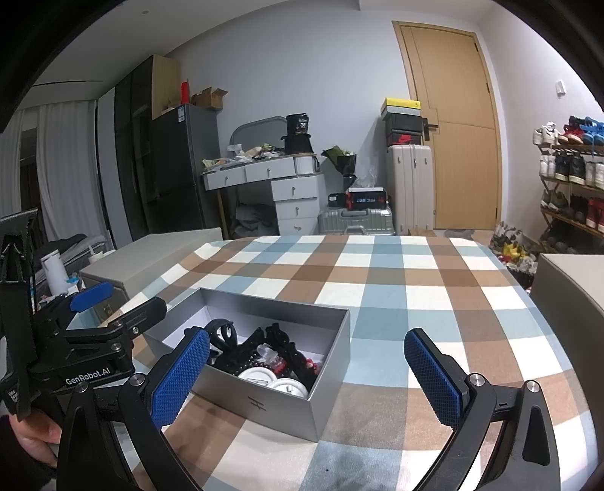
depth from camera for point (205, 140)
I need it in meters. Roughly is fine. Format: JSON
=> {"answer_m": 1.8}
Between point (476, 210) and point (281, 351), what's closest to the camera? Format: JSON
=> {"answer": "point (281, 351)"}
Say the depth of point (327, 207). I need it in meters. Roughly is fine. Format: JSON
=> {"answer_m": 1.5}
Depth of point (257, 199) from the viewer? I need it in meters. Roughly is fine. Format: JSON
=> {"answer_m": 2.2}
Straight-line distance, point (327, 207) to point (281, 351)? I need it in meters. Roughly is fine. Format: JSON
=> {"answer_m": 1.4}
